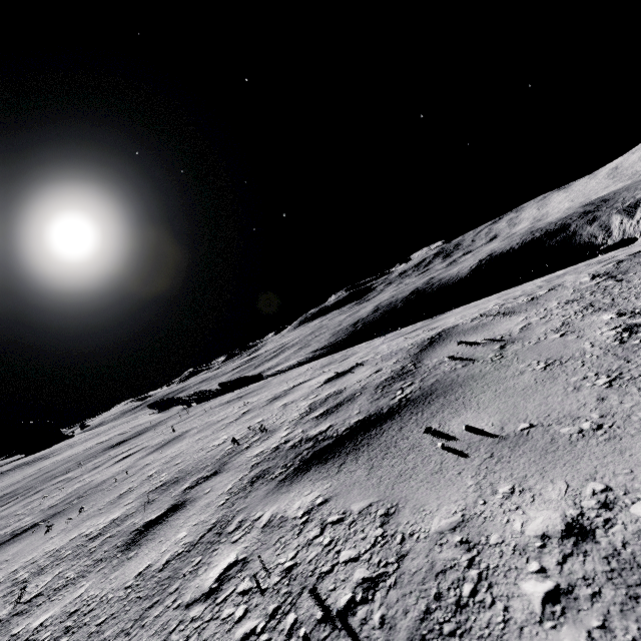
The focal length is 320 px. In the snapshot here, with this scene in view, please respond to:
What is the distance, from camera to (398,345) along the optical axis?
13.8 feet

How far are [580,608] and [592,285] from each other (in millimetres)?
2777

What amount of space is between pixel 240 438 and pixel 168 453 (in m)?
1.54

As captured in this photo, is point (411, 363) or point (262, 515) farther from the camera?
point (411, 363)

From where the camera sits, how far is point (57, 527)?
9.88ft

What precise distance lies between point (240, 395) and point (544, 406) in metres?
7.03

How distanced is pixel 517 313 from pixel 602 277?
717 millimetres

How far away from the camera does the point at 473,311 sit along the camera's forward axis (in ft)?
14.4

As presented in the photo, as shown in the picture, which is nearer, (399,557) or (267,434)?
(399,557)

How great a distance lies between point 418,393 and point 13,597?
2.75 m

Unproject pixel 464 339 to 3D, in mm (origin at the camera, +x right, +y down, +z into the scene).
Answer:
(1280, 165, 2855)

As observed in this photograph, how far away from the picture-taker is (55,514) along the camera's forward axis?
359 cm

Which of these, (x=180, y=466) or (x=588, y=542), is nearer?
(x=588, y=542)

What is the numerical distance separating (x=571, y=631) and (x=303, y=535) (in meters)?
0.85

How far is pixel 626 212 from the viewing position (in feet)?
204

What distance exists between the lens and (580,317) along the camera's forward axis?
2059 mm

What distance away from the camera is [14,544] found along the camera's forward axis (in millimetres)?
3135

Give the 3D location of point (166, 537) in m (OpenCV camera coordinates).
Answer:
(-0.84, 1.18, 1.75)

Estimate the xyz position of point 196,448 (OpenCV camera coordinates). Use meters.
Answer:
(-1.37, 1.42, 3.55)

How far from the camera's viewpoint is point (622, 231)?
6006 cm

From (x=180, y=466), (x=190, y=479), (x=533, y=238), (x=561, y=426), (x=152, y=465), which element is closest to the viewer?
(x=561, y=426)

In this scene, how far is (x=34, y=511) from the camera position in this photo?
14.4 ft

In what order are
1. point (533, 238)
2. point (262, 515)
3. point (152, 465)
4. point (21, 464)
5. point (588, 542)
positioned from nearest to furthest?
point (588, 542) → point (262, 515) → point (152, 465) → point (21, 464) → point (533, 238)
